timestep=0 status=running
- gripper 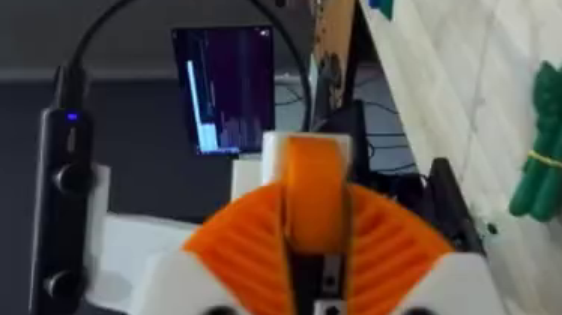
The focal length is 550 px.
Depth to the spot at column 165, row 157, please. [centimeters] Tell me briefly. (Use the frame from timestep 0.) The spot at column 165, row 157 sits about 343 centimeters away.
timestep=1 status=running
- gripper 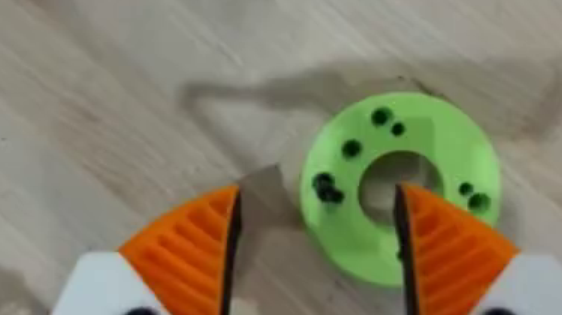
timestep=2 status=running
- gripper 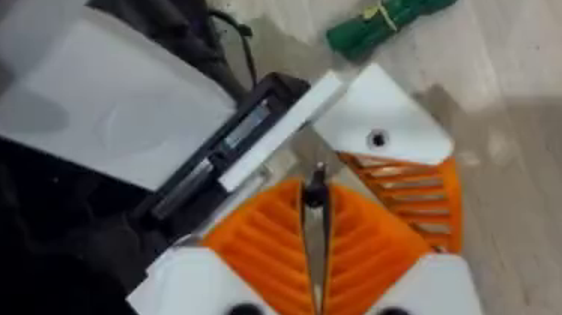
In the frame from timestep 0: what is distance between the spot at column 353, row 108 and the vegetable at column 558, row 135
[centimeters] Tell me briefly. 61 centimeters or so.
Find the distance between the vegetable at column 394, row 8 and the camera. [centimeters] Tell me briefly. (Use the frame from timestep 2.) Roughly 39 centimeters from the viewpoint.
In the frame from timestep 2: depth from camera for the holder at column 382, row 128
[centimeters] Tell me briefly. The camera is 24 centimeters from the holder at column 382, row 128.
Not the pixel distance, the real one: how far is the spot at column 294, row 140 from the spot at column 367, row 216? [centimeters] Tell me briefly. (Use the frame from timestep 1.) ~5 centimeters
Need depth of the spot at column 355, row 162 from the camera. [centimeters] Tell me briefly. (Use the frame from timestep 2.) That's 25 centimeters.
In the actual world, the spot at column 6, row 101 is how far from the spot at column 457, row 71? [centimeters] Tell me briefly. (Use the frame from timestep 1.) Around 22 centimeters.
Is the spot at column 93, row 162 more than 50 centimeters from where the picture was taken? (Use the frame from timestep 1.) no
